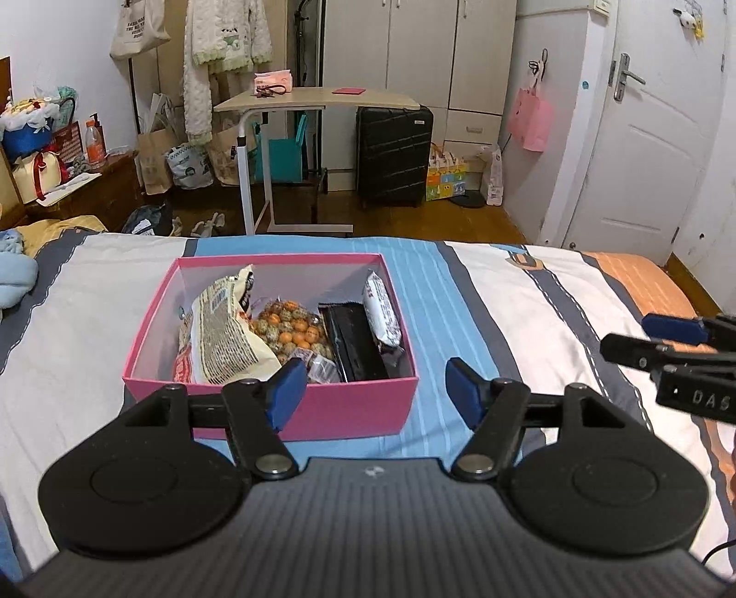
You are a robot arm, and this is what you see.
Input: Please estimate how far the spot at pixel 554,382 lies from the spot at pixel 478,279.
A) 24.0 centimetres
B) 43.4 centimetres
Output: A) 24.0 centimetres
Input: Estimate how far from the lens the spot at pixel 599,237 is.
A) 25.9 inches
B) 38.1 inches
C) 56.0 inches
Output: C) 56.0 inches
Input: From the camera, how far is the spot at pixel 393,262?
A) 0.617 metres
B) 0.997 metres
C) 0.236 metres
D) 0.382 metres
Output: A) 0.617 metres
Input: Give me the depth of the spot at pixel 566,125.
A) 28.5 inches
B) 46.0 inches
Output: B) 46.0 inches
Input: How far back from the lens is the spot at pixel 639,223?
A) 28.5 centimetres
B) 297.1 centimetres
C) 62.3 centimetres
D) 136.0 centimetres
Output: D) 136.0 centimetres
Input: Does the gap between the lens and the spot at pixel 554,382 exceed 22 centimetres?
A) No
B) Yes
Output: B) Yes
